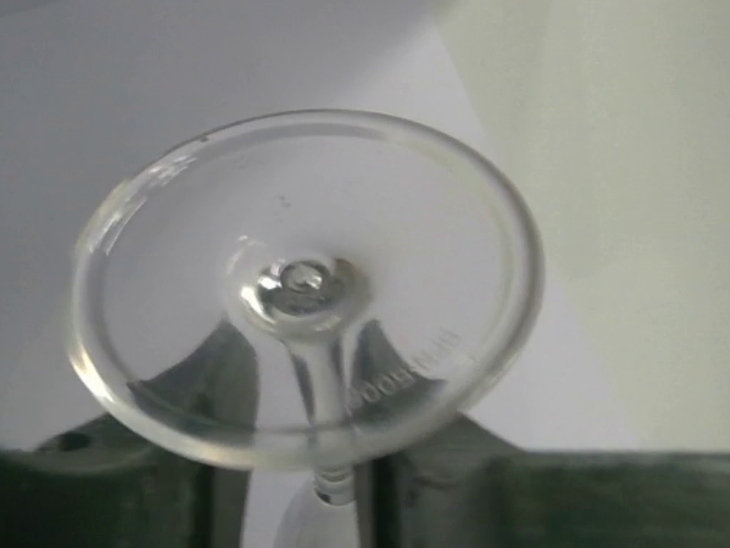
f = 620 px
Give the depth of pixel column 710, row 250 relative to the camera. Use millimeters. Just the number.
921
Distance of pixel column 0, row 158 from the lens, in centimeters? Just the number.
63.2
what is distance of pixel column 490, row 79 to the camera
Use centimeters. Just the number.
88.0
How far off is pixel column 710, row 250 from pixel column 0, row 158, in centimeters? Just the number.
93.6
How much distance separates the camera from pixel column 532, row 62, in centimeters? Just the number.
90.2
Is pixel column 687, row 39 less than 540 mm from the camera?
No.
